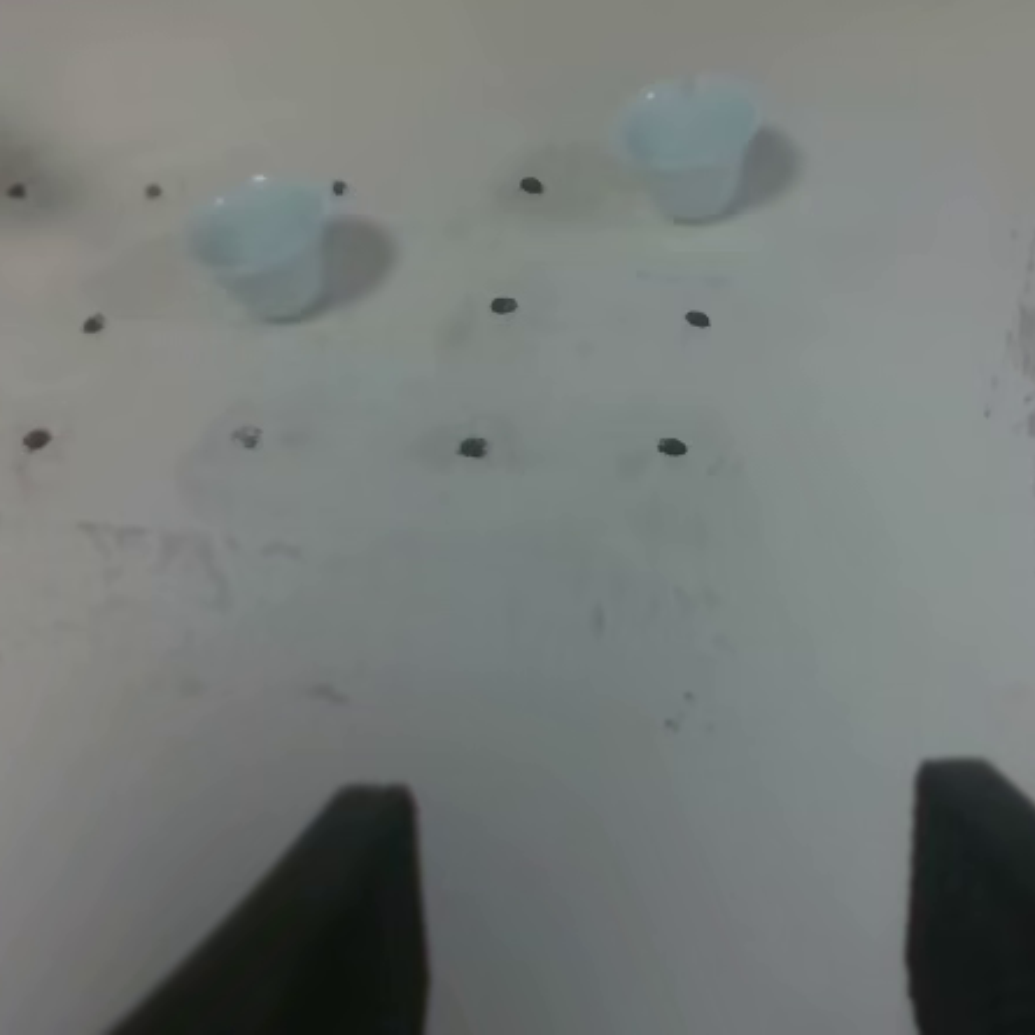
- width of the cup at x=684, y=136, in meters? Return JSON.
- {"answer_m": 0.049}
